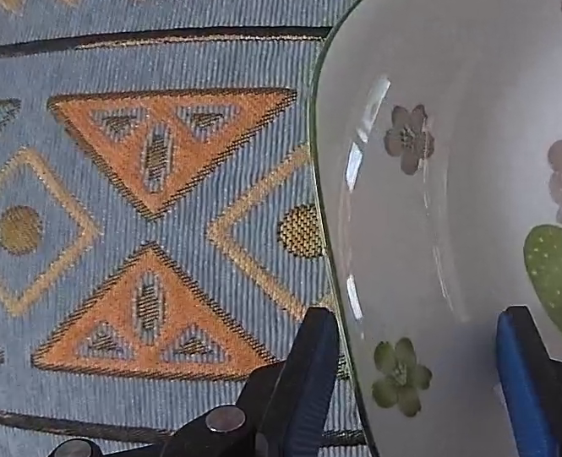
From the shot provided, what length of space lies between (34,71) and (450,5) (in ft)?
0.465

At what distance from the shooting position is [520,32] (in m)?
0.125

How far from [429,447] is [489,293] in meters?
0.042

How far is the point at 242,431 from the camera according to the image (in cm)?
7.9

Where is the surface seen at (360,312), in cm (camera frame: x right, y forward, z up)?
(1.6, 10.9, -1.8)

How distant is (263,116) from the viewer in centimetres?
16.2

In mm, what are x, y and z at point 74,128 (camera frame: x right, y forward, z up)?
(-71, 164, 31)

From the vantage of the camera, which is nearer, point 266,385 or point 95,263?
point 266,385

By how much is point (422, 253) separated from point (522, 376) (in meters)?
0.041

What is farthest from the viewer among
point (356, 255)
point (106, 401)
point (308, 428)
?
point (106, 401)

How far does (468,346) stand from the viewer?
114 millimetres

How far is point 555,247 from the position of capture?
0.425 ft

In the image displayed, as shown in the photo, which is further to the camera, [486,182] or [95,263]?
[95,263]

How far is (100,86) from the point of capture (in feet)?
0.543

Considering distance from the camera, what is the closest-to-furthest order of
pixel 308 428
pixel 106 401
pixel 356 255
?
pixel 308 428 < pixel 356 255 < pixel 106 401

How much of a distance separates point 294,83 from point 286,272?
5.9cm

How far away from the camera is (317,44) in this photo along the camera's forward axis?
0.163 meters

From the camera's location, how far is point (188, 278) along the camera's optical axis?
158 millimetres

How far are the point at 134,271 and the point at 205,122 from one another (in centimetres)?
5.1

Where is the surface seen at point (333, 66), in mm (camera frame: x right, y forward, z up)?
(11, 111, 36)

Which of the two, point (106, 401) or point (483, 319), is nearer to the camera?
point (483, 319)

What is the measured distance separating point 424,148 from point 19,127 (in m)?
0.137

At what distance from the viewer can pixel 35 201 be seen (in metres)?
0.163
